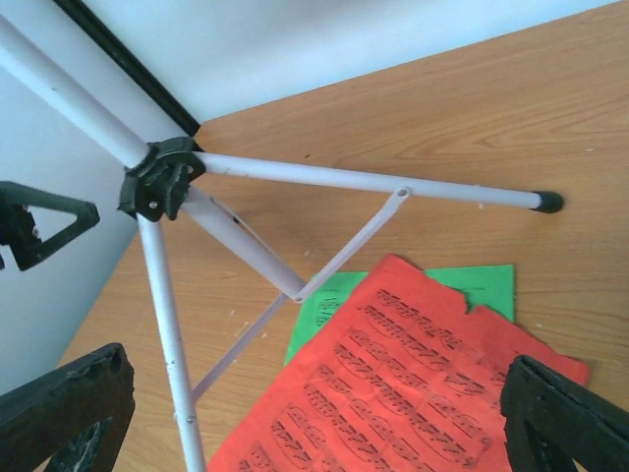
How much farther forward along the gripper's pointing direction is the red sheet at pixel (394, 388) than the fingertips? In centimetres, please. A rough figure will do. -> 16 centimetres ahead.
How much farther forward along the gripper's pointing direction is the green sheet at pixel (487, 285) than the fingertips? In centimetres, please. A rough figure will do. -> 21 centimetres ahead.
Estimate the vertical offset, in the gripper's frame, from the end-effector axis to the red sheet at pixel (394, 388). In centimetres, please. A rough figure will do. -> In the end effector's frame, the vertical correction needed to align with the red sheet at pixel (394, 388) is 19 centimetres down.
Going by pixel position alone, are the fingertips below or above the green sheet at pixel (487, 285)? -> The fingertips appear below the green sheet at pixel (487, 285) in the photo.
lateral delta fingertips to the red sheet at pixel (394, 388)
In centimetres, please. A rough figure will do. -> Around 6 centimetres to the right.
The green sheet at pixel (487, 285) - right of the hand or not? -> Yes
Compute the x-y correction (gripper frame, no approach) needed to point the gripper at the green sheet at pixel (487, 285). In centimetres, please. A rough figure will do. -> Shift 15 centimetres to the right and 12 centimetres down.
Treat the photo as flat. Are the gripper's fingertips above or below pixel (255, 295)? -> In the photo, the gripper's fingertips are below pixel (255, 295).
